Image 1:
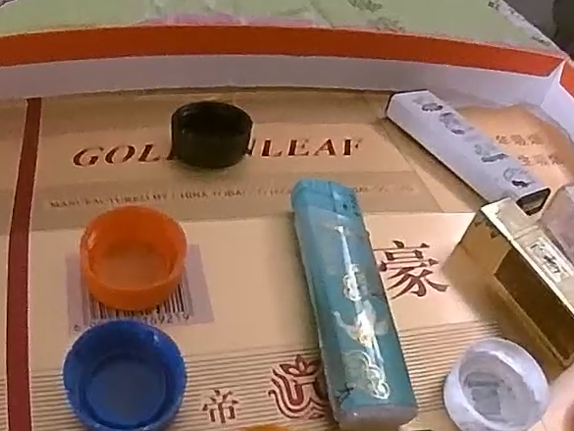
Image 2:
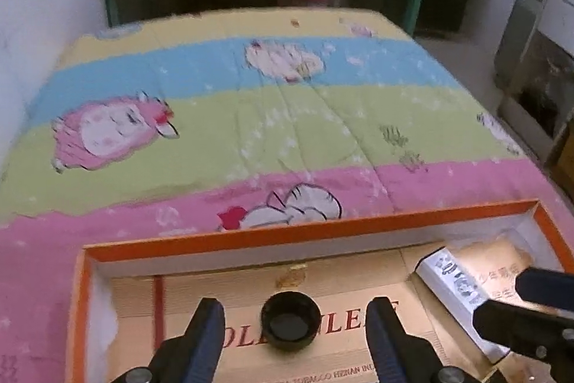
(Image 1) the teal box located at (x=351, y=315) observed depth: 6.6 inches
